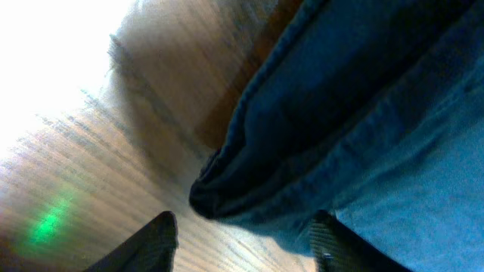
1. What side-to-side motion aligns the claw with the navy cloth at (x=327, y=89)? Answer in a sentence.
Measured left/right from the fingertips, the navy cloth at (x=327, y=89) sits 2.5 centimeters right.
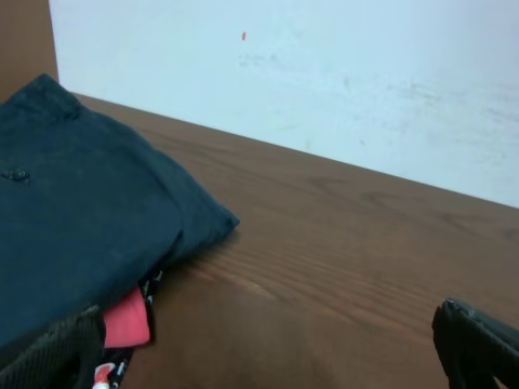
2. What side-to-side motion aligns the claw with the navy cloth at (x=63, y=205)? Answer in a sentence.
Measured left/right from the fingertips, the navy cloth at (x=63, y=205) sits 14.1 centimeters left.
